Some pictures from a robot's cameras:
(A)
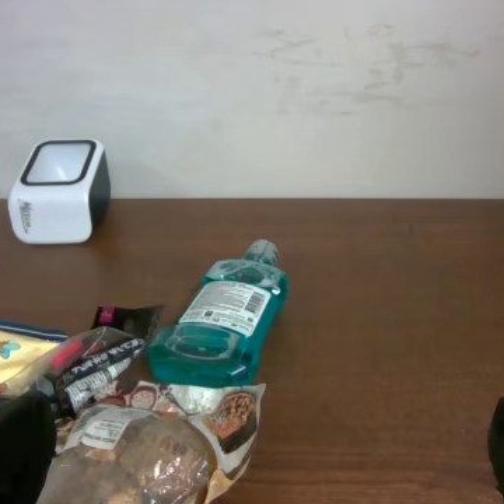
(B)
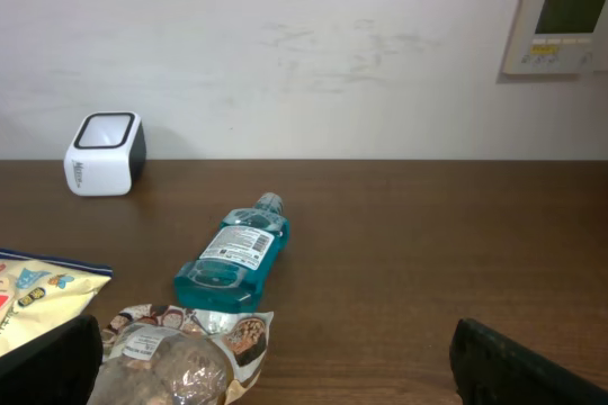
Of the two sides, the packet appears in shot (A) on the left.
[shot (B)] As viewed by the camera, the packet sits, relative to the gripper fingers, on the left.
